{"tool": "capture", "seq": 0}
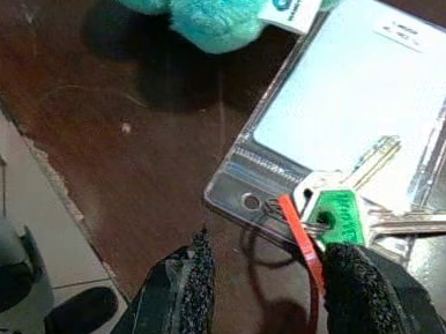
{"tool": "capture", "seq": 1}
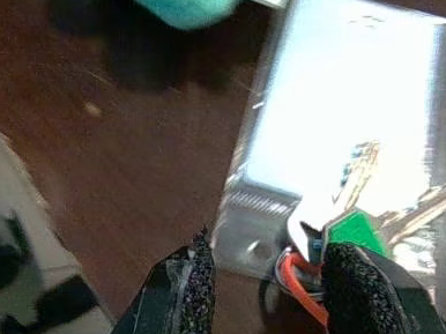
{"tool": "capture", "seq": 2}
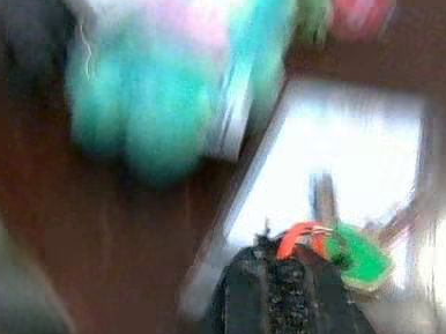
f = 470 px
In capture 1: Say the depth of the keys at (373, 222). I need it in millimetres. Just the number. 135
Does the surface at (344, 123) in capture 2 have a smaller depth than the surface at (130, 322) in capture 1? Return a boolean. False
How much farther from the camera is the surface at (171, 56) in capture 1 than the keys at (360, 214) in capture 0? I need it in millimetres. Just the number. 21
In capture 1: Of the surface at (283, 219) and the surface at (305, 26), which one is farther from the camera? surface at (305, 26)
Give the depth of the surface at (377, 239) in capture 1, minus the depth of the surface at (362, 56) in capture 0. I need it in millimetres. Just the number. -52
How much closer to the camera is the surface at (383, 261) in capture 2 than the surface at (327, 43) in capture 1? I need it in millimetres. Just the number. 29
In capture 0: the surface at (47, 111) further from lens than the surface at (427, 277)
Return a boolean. True
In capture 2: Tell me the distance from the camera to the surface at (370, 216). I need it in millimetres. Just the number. 155
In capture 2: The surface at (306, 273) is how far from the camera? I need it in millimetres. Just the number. 87
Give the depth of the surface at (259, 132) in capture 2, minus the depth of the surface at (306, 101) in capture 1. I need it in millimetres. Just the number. 26
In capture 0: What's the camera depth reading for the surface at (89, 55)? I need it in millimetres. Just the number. 173
